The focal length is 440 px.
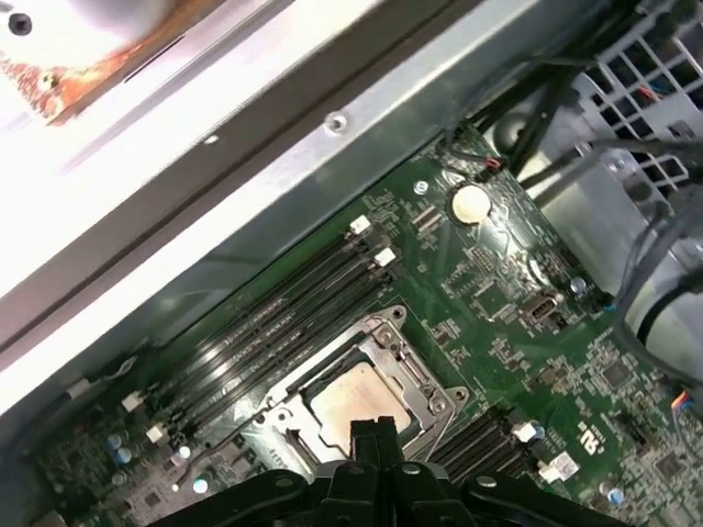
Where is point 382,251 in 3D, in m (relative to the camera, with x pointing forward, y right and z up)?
(0.219, 0.017, 0.008)

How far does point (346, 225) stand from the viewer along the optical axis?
235 mm

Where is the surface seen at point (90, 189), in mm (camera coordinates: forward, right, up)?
(261, -156, 47)

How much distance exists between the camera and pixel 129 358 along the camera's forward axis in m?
0.22

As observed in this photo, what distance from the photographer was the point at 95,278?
0.287 feet

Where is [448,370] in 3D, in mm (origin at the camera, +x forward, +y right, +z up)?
(236, 54, -56)

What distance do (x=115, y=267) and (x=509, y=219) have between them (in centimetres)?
20.3

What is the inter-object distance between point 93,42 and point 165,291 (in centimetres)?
22.8

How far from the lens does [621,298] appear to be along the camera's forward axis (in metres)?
0.20

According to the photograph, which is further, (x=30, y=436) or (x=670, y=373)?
(x=670, y=373)

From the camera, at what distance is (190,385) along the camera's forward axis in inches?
9.23

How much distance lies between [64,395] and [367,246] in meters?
0.15

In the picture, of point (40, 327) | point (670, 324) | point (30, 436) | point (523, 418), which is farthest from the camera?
point (670, 324)

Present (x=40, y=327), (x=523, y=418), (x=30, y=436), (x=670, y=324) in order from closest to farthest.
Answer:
1. (x=40, y=327)
2. (x=30, y=436)
3. (x=523, y=418)
4. (x=670, y=324)

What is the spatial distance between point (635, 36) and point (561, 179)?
7.9cm

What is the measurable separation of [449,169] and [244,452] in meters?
0.19

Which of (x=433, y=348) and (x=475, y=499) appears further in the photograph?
(x=433, y=348)

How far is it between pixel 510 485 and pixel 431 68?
0.10 m

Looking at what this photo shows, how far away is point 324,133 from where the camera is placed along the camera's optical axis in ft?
0.29

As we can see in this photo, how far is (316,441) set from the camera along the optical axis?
22.9 centimetres

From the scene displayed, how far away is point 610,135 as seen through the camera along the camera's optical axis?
24.6 cm

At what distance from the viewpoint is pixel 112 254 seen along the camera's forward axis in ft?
0.28

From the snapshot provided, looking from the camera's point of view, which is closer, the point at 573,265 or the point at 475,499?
the point at 475,499
